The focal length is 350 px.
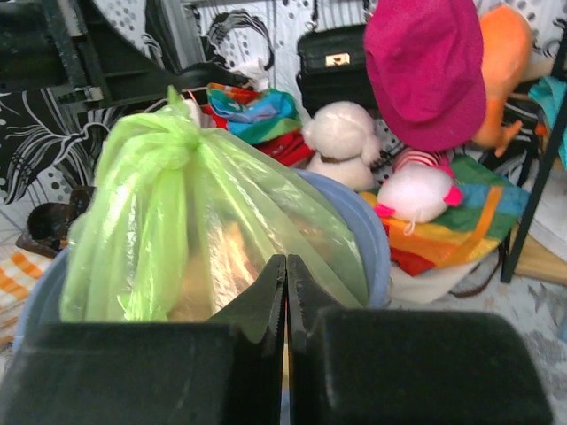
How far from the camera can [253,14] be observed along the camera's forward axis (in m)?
0.730

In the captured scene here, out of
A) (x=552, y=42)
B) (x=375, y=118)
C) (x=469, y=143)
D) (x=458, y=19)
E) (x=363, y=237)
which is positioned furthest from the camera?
(x=375, y=118)

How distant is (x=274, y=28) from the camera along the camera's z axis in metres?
0.725

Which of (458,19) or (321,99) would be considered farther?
(321,99)

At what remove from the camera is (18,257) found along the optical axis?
0.608 metres

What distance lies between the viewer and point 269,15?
28.02 inches

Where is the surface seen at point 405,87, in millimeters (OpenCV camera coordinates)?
(179, -194, 509)

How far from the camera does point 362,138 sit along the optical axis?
0.618 meters

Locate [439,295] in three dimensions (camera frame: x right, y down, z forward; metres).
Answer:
(0.223, 0.112, 0.492)

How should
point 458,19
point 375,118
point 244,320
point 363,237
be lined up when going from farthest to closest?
point 375,118
point 458,19
point 363,237
point 244,320

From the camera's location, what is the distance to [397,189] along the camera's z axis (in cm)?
57.9

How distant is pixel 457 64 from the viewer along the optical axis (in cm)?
46.2

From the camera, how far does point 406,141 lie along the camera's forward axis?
2.037 ft

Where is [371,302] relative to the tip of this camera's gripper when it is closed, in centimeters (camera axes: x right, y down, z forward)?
(4.9, 2.9, 4.3)

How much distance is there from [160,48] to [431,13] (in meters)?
0.634

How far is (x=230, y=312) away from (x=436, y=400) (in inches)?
2.38

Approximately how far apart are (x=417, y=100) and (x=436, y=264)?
24.5 cm

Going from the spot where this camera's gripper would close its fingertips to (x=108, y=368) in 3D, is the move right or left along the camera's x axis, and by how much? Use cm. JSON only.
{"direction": "left", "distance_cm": 1.6}

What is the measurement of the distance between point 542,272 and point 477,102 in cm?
26.1

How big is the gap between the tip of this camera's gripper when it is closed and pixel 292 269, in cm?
2.9

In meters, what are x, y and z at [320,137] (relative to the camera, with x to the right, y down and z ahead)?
(0.066, -0.148, 0.639)

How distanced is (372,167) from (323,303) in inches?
26.84

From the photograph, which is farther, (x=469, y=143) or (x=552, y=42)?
(x=469, y=143)

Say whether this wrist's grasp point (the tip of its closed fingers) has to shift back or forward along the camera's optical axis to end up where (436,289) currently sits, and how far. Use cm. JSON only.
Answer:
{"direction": "forward", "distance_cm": 34.4}

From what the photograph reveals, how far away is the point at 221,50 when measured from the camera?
2.714 ft

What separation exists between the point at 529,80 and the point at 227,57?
626mm

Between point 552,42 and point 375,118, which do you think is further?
point 375,118
